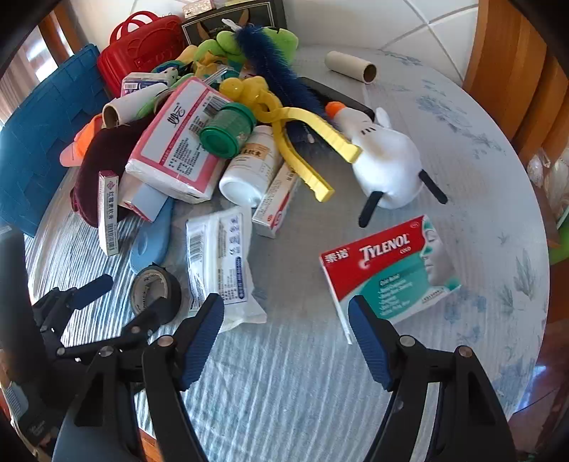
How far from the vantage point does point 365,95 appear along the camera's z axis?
278 mm

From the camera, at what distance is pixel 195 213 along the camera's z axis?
0.716 feet

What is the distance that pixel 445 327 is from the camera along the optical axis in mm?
135

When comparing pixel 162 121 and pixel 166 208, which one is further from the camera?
pixel 166 208

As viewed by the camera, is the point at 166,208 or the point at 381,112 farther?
the point at 166,208

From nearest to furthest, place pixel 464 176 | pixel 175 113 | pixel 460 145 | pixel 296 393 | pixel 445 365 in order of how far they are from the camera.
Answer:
pixel 445 365, pixel 296 393, pixel 175 113, pixel 464 176, pixel 460 145

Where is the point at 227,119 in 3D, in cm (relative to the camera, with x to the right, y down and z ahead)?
(-4.9, -10.4, 16.2)

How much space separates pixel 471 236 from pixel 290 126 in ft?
0.720

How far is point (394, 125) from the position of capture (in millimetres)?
240

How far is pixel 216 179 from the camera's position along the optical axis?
202mm

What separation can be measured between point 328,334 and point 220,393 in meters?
0.102

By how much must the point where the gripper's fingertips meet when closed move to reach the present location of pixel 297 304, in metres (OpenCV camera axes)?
(0.008, 0.014, 0.036)

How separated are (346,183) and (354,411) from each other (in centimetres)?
20.7

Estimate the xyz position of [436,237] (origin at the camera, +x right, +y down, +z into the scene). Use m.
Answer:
(0.127, -0.002, 0.150)

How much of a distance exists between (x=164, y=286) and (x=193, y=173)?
106 mm

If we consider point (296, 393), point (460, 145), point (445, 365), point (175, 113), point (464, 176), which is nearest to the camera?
point (445, 365)

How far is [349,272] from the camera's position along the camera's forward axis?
151mm

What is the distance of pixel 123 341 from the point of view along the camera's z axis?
0.097 metres

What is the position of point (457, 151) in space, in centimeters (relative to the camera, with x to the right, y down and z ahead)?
(24.0, -12.3, 21.1)

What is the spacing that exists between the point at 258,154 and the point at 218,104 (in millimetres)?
81

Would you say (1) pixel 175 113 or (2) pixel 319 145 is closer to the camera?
(1) pixel 175 113

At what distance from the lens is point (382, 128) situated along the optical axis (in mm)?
157

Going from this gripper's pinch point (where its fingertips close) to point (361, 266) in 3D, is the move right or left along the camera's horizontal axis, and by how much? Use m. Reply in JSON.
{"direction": "right", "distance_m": 0.055}

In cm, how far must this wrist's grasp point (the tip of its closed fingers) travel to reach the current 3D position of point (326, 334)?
5.2

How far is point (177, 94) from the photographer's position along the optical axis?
0.160 m

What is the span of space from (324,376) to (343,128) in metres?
0.215

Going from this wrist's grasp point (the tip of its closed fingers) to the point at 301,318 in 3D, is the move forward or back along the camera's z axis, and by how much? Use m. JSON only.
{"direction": "forward", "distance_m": 0.031}
